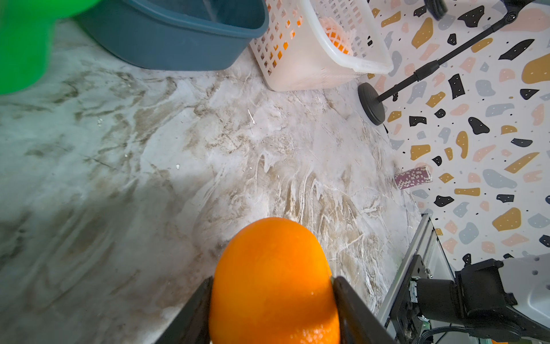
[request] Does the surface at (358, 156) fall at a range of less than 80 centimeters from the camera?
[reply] Yes.
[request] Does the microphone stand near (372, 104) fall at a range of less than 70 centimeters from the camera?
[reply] Yes.
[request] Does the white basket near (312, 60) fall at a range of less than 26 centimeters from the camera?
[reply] Yes.
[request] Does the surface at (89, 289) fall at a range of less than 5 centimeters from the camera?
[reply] No.
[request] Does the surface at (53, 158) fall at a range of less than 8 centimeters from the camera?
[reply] No.
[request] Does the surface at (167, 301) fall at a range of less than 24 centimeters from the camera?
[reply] Yes.
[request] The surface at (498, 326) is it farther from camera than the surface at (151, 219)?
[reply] Yes.
